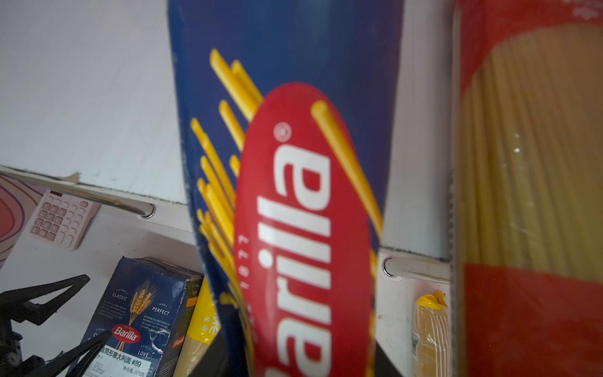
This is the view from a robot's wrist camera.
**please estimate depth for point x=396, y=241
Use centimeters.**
10.1 cm

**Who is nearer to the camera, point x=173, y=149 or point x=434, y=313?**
Point x=173, y=149

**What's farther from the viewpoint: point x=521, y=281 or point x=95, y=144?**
Point x=95, y=144

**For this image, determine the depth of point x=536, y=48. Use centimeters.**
9.6 cm

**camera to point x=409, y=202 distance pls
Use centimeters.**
10.6 cm

